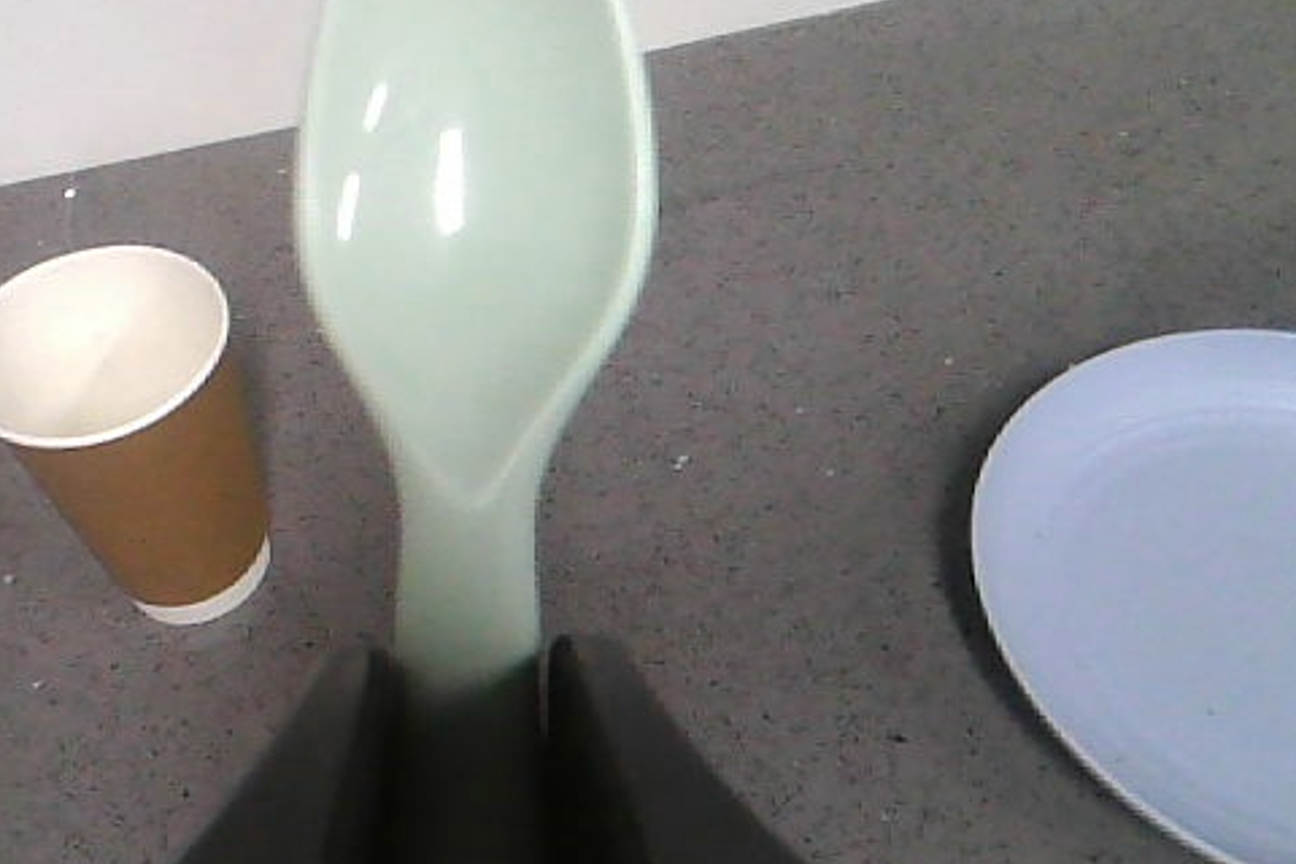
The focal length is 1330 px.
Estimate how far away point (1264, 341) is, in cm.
50.0
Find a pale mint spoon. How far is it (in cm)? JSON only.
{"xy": [476, 133], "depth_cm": 15.7}
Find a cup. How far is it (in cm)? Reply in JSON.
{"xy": [93, 363], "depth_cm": 47.0}
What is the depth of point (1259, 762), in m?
0.419
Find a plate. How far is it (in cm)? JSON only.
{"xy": [1167, 495], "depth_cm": 48.3}
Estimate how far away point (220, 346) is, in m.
0.419
